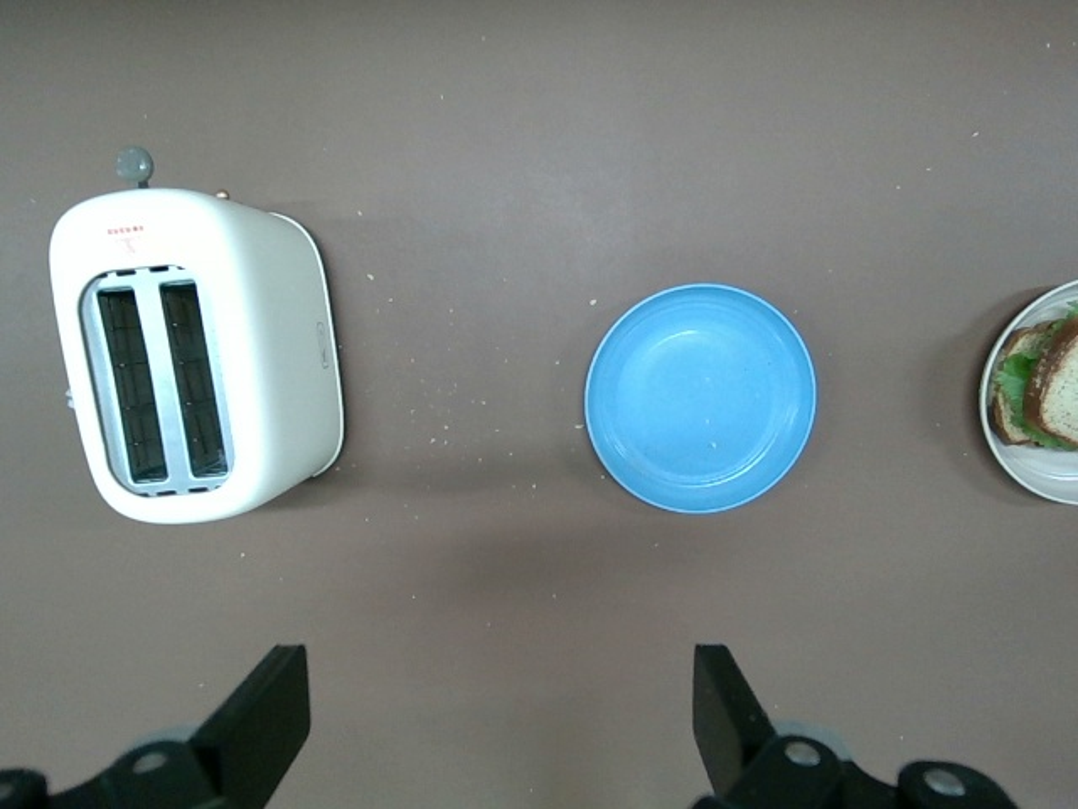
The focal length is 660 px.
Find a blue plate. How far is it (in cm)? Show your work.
Location: (701, 380)
Edge pixels: (585, 399), (814, 399)
Apparent span = 814 - 585 = 229 px
Real span: about 19.7 cm
Distance = focal length * real span / apparent span = 660 * 19.7 / 229 = 56.8 cm
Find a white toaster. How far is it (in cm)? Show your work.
Location: (192, 295)
Edge pixels: (173, 189), (227, 516)
Apparent span = sqrt((227 - 173)^2 + (516 - 189)^2) = 331 px
Real span: about 21.5 cm
Distance = focal length * real span / apparent span = 660 * 21.5 / 331 = 42.9 cm
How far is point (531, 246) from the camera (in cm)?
56.6
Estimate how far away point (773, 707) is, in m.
0.62
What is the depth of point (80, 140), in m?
0.56
